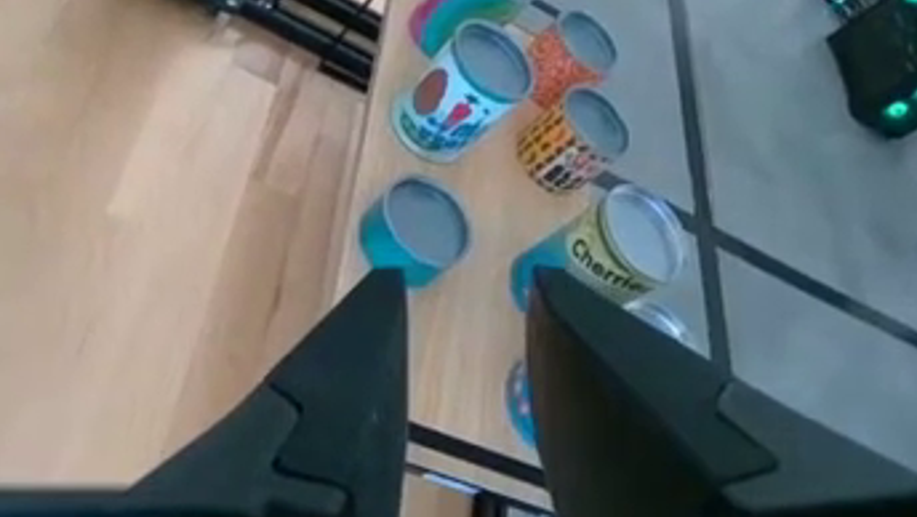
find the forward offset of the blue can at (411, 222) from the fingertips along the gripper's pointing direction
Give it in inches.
About 15.3 in.
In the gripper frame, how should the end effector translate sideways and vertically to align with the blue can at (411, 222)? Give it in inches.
Right by 0.5 in; down by 6.4 in.
